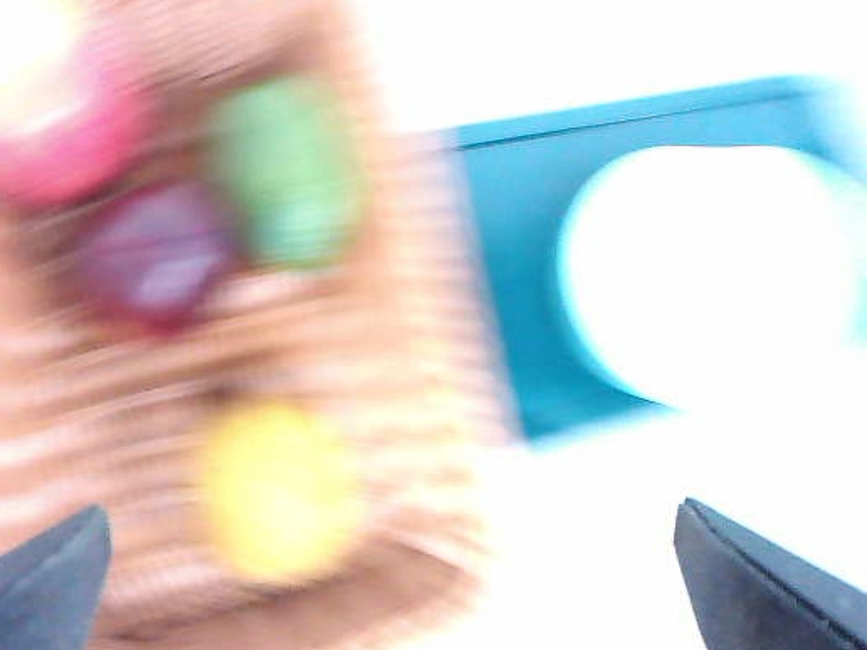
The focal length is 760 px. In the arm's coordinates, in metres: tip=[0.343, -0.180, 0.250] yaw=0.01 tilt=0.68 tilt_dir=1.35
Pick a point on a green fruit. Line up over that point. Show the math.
Green fruit: at (284, 162)
Going straight down, the gripper lands at: (314, 554)
Gap right in the picture ≈ -0.017 m
Gap up in the picture ≈ 0.151 m
Picture right, in the arm's axes = (cos(yaw), sin(yaw)) = (cos(0.01), sin(0.01)) = (1.000, 0.010)
Picture up, in the arm's axes = (-sin(yaw), cos(yaw)) = (-0.010, 1.000)
Move = gap right * picture right + gap up * picture up = -0.017 * (1.000, 0.010) + 0.151 * (-0.010, 1.000) = (-0.019, 0.151) m
Goal = tip + move = (0.343, -0.180) + (-0.019, 0.151) = (0.324, -0.029) m
Length of the move = sqrt((-0.019)^2 + 0.151^2) = 0.152 m
Lined up before moving (within 0.02 m)? 0.152 >= 0.02, so no
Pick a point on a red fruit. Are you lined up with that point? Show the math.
Red fruit: at (157, 246)
Going straight down, the gripper lands at: (314, 554)
Gap right in the picture ≈ -0.064 m
Gap up in the picture ≈ 0.111 m
Picture right, in the arm's axes = (cos(yaw), sin(yaw)) = (cos(0.01), sin(0.01)) = (1.000, 0.010)
Picture up, in the arm's axes = (-sin(yaw), cos(yaw)) = (-0.010, 1.000)
Move = gap right * picture right + gap up * picture up = -0.064 * (1.000, 0.010) + 0.111 * (-0.010, 1.000) = (-0.065, 0.110) m
Goal = tip + move = (0.343, -0.180) + (-0.065, 0.110) = (0.278, -0.070) m
Length of the move = sqrt((-0.065)^2 + 0.110^2) = 0.128 m
Lined up (within 0.02 m)? 0.128 >= 0.02, so no
